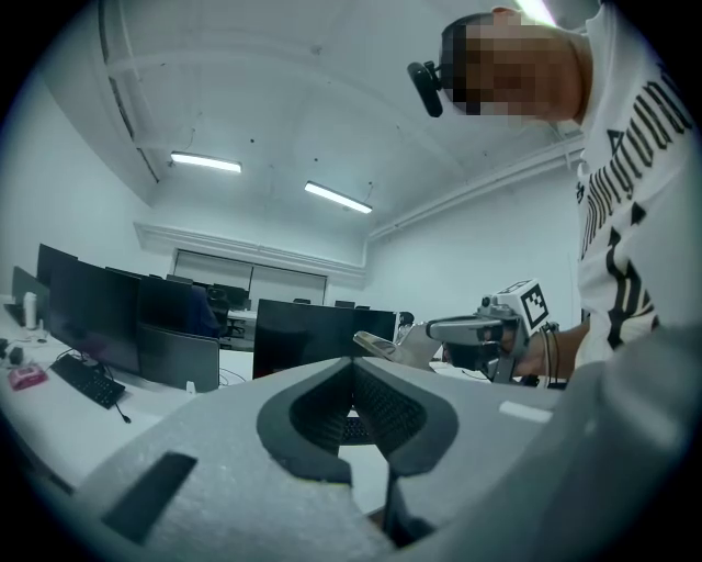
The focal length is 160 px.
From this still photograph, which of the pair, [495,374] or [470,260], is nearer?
[495,374]

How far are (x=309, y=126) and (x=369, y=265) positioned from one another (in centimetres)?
324.8

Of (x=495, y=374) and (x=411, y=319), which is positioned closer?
(x=495, y=374)

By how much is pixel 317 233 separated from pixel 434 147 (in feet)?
9.716

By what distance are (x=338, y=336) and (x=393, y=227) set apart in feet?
10.362

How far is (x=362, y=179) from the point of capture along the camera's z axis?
108.89 inches

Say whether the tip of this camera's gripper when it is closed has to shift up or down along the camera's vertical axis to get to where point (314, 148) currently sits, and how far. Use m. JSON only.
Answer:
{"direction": "up", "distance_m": 2.085}

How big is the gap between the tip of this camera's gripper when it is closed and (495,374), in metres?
0.226

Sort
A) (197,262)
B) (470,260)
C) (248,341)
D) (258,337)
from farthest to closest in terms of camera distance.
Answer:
(248,341) > (197,262) > (470,260) > (258,337)

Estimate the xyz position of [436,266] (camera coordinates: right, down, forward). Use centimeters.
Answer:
(145.1, -21.9, 266.7)

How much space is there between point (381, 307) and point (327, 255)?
5.856ft

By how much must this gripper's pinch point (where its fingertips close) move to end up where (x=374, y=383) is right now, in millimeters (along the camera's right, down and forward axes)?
(5, 6, -25)

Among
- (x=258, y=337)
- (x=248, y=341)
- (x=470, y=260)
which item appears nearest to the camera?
(x=258, y=337)

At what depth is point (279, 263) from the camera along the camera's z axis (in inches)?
140.34

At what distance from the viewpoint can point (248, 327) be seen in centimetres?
343.6

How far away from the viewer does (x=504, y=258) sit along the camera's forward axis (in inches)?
68.28

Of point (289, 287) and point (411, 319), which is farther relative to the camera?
point (289, 287)

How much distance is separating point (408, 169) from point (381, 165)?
0.462 metres

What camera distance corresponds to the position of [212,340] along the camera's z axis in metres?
0.552

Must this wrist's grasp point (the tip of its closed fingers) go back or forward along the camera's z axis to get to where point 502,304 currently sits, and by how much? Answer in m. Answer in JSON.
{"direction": "forward", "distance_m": 0.091}

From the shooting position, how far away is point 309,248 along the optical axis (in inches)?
148.81

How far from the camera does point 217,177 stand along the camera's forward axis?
8.491 ft

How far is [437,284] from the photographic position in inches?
102.03

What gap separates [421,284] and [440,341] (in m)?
2.871

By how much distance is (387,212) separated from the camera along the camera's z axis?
3.656 m

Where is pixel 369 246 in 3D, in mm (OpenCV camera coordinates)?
(474, -883, 4430)

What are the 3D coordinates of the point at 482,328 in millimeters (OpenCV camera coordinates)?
(170, 65, 178)
